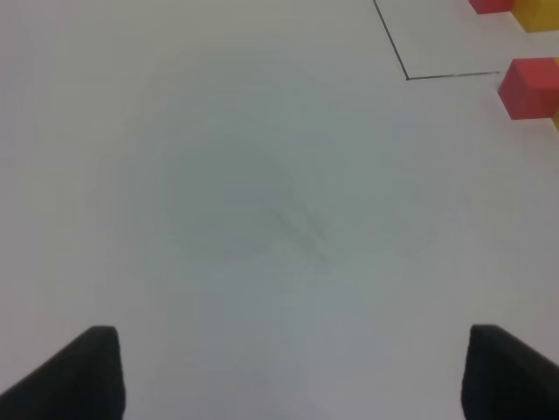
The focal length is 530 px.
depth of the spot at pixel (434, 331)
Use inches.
About 14.9 inches.

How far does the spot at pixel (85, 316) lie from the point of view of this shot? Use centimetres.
About 36.3 centimetres.

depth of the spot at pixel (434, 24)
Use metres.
About 0.594 metres.

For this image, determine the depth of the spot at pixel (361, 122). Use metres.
About 0.496 metres.

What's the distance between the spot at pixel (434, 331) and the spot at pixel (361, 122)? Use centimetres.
About 20.9 centimetres.

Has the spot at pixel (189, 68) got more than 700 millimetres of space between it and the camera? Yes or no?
No.

